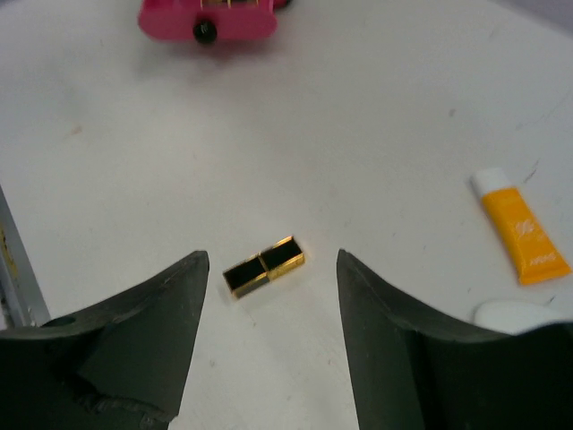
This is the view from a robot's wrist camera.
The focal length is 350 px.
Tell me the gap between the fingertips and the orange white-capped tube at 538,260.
27.5 cm
